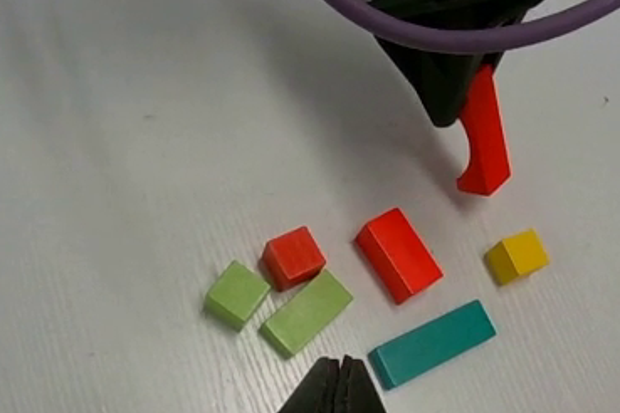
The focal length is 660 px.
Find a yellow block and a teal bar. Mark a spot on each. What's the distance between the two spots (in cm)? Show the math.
Yellow block: at (520, 254), depth ≈ 40.7 cm
Teal bar: at (444, 338), depth ≈ 39.0 cm
Gap across the image ≈ 7.0 cm
Depth gap = 40.7 − 39.0 = 1.7 cm
Straight-line distance = √(gap across the image² + depth gap²) = √(7.0² + 1.7²) = 7.2 cm
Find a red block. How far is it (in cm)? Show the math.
Location: (388, 240)
Edge pixels: (373, 218), (420, 290)
Apparent size = √((420 − 373)² + (290 − 218)²) = 86 px
True size ≈ 5.0 cm
Depth = focal length × true size / apparent size = 660 × 5.0 / 86 = 38.4 cm
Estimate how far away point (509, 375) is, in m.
0.409
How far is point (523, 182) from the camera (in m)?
0.452
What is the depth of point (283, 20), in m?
0.433
